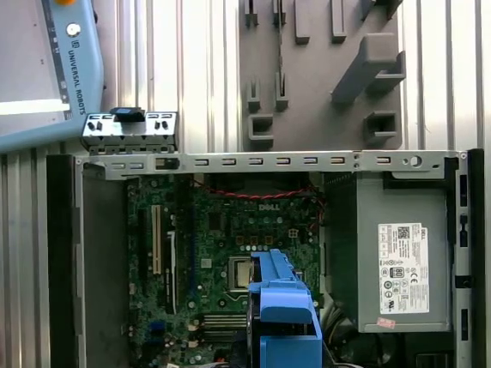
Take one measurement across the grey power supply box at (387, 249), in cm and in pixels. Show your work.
Actual span ~ 13.2 cm
Edge pixels: (386, 176), (389, 331)
Apparent span = sqrt((389 - 386)**2 + (331 - 176)**2) = 155 px
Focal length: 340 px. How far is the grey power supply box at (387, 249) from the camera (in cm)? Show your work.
Distance from the camera = focal length * actual span / apparent span = 340 * 13.2 / 155 = 29.0 cm
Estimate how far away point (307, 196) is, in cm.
42.7
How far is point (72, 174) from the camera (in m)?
0.28
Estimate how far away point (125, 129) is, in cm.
31.6
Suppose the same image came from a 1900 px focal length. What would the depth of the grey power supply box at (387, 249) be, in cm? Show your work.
Distance from the camera = focal length * actual span / apparent span = 1900 * 13.2 / 155 = 161.8 cm
